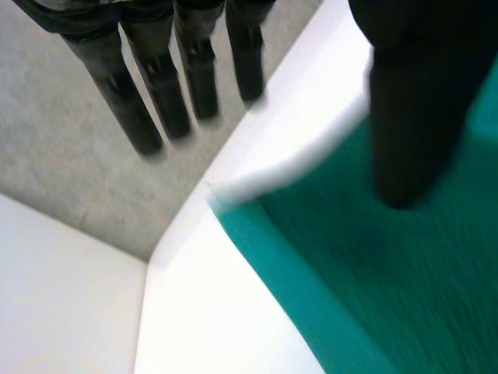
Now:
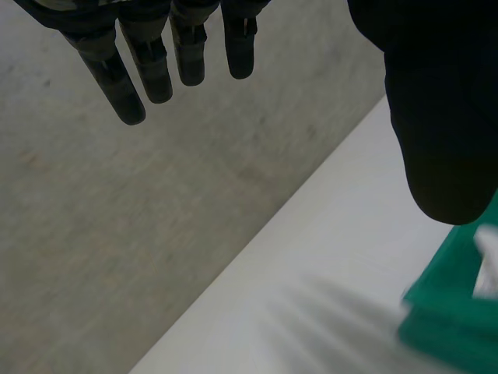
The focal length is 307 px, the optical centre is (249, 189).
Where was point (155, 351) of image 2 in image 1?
[211, 169]
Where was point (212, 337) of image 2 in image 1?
[276, 123]
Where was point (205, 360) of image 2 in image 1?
[273, 140]
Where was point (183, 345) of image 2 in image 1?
[241, 148]
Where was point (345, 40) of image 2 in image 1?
out of view
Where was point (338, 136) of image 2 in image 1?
out of view
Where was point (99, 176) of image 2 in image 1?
out of view
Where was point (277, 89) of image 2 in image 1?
out of view
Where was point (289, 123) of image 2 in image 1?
out of view
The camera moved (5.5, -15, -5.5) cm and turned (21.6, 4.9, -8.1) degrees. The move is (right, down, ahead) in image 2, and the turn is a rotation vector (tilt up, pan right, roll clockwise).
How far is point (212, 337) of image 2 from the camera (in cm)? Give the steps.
Same point in image 1: (276, 123)
Lens distortion: small
With the camera's turn undone = (276, 123) rotated by (-21.6, -4.9, 8.1) degrees = (250, 242)
Shift in y = 242 - 337 = -95 px
Pixels from centre = 242 - 189 = 53 px
Depth = (focal length * move down - pixels from centre * move ahead) / shift = (307 * (-15) - 53 * (-5.5)) / (-95) = (-4605 - (-291.5)) / (-95) = -4313.5 / (-95) = 45.4 cm
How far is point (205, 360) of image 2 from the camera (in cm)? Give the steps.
Same point in image 1: (273, 140)
Lens distortion: small
With the camera's turn undone = (273, 140) rotated by (-21.6, -4.9, 8.1) degrees = (245, 259)
Shift in y = 259 - 360 = -101 px
Pixels from centre = 259 - 189 = 70 px
Depth = (focal length * move down - pixels from centre * move ahead) / shift = (307 * (-15) - 70 * (-5.5)) / (-101) = (-4605 - (-385)) / (-101) = -4220 / (-101) = 41.8 cm
